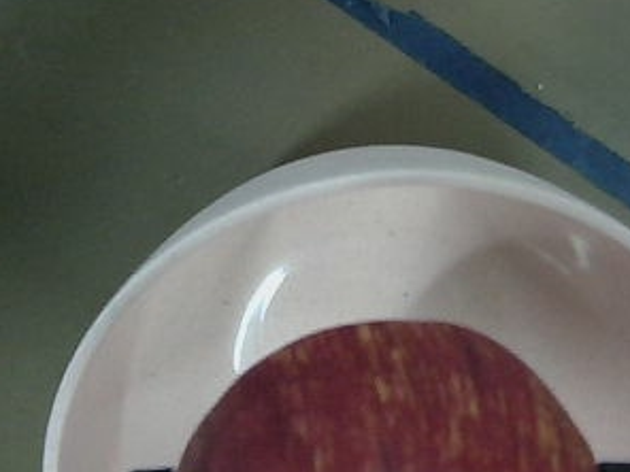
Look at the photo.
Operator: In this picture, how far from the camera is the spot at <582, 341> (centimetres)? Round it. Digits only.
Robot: 25
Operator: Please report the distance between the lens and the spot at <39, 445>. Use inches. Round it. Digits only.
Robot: 11
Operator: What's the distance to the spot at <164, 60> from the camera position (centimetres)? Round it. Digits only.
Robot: 23
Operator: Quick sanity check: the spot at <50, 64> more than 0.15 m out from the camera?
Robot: yes
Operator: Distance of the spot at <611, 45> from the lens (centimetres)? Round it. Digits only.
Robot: 23
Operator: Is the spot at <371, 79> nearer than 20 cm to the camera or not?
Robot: no
